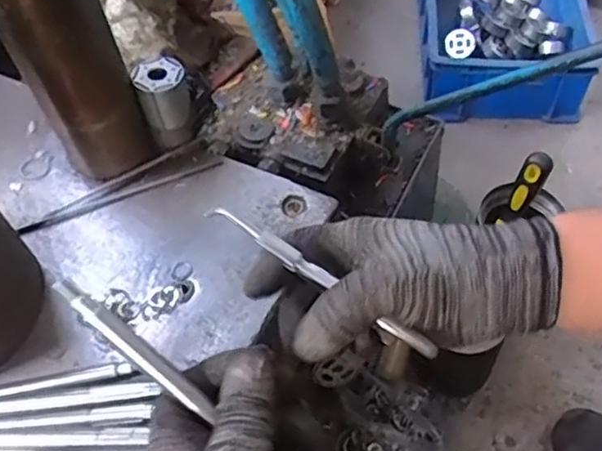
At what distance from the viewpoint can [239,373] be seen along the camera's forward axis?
1.100ft

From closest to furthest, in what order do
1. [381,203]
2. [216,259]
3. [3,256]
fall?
[3,256], [216,259], [381,203]

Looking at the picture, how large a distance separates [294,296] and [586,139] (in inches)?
34.61

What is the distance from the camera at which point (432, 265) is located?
0.323m

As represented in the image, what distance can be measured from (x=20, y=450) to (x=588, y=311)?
0.341 metres

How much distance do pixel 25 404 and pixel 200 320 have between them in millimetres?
112

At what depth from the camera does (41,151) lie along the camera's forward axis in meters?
0.576

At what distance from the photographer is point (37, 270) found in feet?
1.652

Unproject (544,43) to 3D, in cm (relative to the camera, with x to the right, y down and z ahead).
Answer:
(43.3, -32.6, 110.0)

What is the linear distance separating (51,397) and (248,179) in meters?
0.205

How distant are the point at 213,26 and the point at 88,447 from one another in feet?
1.738

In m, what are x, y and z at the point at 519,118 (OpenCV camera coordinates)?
(0.400, -0.195, 1.140)

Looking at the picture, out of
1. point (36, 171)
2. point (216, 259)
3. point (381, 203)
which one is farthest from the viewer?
point (381, 203)

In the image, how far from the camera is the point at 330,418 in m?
0.820

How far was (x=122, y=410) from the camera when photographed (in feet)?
1.413

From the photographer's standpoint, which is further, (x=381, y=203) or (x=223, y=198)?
(x=381, y=203)

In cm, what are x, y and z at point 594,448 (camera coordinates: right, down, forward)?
(36.5, 27.9, 77.6)

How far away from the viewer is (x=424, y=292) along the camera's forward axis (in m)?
0.323

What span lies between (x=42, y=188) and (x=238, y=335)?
20.8 centimetres

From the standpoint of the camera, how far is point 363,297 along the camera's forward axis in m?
0.325

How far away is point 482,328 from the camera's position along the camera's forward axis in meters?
0.345

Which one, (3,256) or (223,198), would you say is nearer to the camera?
(3,256)

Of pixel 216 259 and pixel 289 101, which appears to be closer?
pixel 216 259
